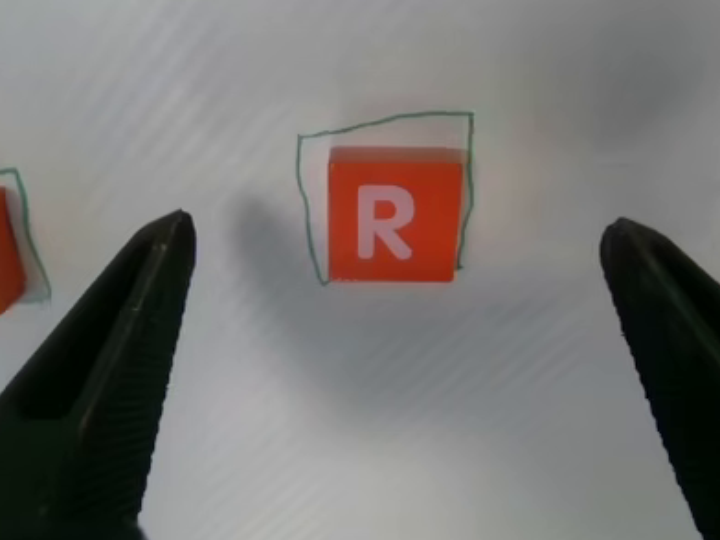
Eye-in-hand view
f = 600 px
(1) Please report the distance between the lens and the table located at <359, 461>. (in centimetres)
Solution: The camera is 17.8 cm from the table located at <359, 461>.
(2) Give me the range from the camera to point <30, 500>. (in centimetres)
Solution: Looks like 6.6 cm.
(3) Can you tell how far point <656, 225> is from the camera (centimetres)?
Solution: 15.1 cm, roughly.
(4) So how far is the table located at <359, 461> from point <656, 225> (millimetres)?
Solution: Best guess: 105 mm.
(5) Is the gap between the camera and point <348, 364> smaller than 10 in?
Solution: Yes
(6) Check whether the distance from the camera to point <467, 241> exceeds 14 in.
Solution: No
